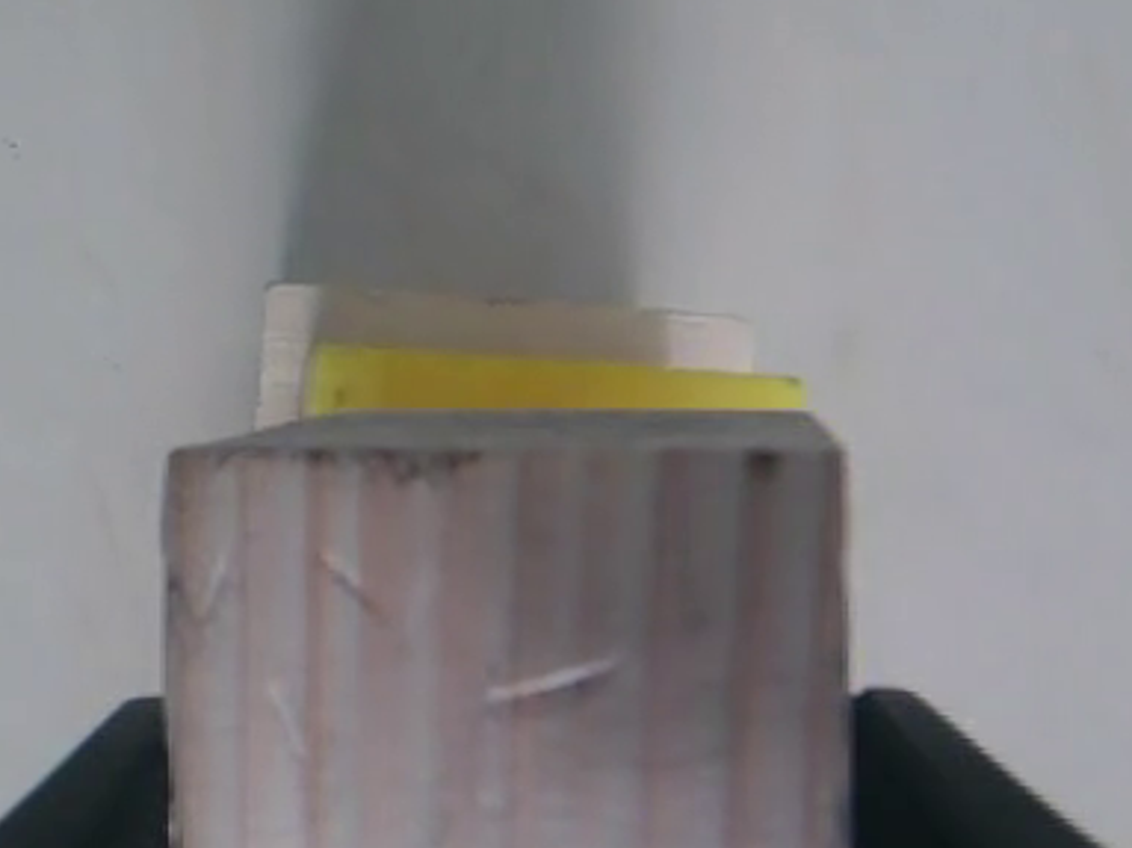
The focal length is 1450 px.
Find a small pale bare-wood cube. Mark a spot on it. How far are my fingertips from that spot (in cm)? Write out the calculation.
Where the fingertips would meet: pixel (520, 807), depth ≈ 12.0 cm
Small pale bare-wood cube: pixel (509, 698), depth ≈ 10.3 cm
Forward = object depth − fingertip depth = 10.3 − 12.0 = -1.7 cm
Right of the fingertips ≈ -0.1 cm
Down from the fingertips ≈ -1.2 cm
Distance = √(forward² + right² + down²) = √((-1.7)² + (-0.1)² + (-1.2)²) = 2.1 cm
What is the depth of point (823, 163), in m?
0.322
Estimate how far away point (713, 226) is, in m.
0.318
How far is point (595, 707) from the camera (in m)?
0.103
